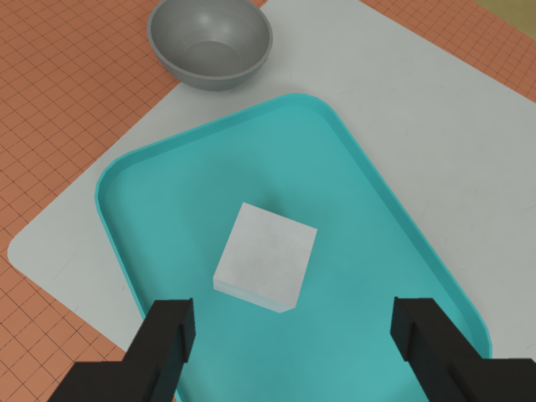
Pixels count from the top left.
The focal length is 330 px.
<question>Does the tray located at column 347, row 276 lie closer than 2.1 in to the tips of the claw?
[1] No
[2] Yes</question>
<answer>1</answer>
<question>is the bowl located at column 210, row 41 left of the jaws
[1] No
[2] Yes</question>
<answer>2</answer>
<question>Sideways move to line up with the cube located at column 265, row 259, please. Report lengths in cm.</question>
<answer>Left by 1.1 cm.</answer>
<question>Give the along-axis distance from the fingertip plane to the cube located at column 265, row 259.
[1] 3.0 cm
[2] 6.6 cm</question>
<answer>2</answer>
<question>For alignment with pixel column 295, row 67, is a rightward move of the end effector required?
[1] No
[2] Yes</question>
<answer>2</answer>
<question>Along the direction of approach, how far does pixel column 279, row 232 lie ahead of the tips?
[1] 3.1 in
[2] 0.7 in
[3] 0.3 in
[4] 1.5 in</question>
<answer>1</answer>
